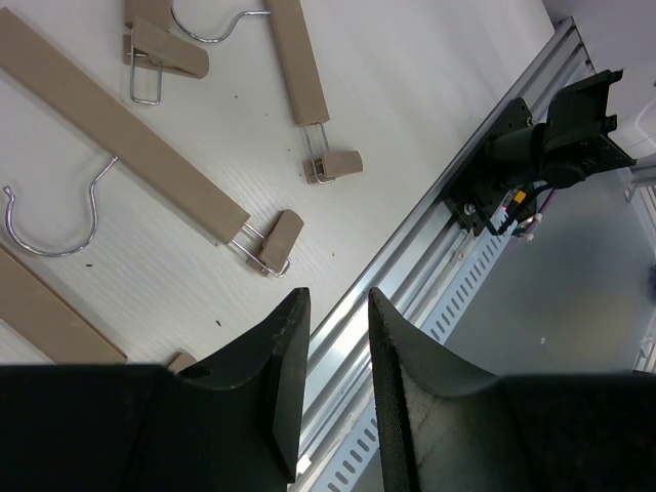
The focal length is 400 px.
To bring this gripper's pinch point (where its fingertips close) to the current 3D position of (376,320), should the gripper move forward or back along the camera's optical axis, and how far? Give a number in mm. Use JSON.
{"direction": "back", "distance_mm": 39}

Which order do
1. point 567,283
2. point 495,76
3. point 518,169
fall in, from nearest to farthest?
1. point 518,169
2. point 495,76
3. point 567,283

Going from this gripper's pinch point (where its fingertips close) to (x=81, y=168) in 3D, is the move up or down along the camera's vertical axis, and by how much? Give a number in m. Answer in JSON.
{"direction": "up", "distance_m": 0.070}

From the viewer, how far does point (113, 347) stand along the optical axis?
0.256 metres

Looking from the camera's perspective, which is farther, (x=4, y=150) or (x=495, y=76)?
(x=495, y=76)

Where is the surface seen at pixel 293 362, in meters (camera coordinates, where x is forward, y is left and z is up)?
(0.099, 0.010, -0.028)

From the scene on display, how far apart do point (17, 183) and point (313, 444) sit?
28.9 cm

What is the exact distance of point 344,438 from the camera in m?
0.358

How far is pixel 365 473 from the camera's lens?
369mm

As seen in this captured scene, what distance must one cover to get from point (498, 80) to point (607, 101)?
0.606 ft

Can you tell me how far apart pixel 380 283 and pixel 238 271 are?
5.62 inches

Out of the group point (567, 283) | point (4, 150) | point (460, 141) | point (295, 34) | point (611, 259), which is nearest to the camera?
point (4, 150)

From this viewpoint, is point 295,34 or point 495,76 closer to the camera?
point 295,34

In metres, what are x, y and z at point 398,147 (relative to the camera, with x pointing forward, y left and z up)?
(0.406, -0.066, 0.101)

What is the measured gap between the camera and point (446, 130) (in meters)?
0.446

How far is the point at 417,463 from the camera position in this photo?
0.205 feet

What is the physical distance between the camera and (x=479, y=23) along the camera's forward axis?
0.484 metres

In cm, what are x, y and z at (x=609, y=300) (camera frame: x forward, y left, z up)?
(63.0, -43.9, -8.6)

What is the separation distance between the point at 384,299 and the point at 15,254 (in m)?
0.235

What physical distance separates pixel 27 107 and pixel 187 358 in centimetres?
19.0

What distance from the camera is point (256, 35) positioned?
0.326 m

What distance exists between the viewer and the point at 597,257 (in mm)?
612

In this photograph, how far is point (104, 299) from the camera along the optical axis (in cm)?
26.2

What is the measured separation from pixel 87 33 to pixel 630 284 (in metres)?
0.811

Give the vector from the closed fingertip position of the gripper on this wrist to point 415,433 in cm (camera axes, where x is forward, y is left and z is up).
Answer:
(-9.6, -1.0, -0.6)

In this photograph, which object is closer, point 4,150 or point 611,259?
point 4,150

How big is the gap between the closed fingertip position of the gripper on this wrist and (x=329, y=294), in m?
0.209
